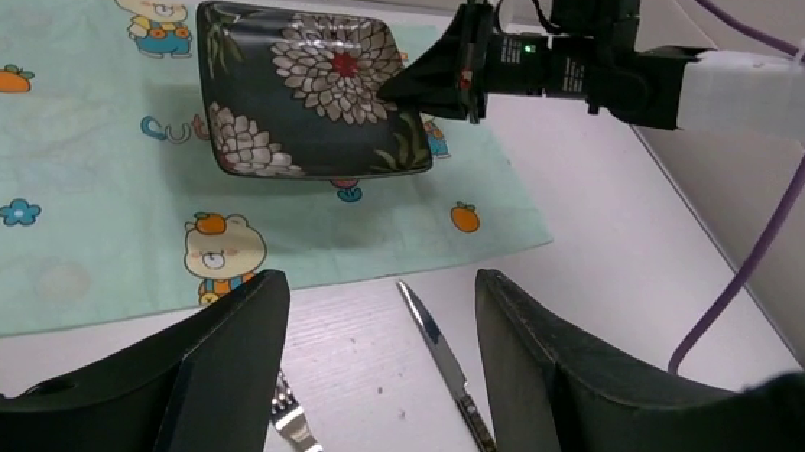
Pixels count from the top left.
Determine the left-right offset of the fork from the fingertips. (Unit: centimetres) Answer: left by 7.7cm
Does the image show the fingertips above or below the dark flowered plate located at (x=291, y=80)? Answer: below
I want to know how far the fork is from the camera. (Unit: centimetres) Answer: approximately 41.9cm
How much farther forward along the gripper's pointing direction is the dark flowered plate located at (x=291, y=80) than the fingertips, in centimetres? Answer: approximately 32.0cm
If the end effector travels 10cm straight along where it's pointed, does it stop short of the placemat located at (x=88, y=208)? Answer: yes
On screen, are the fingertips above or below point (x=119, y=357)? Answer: above
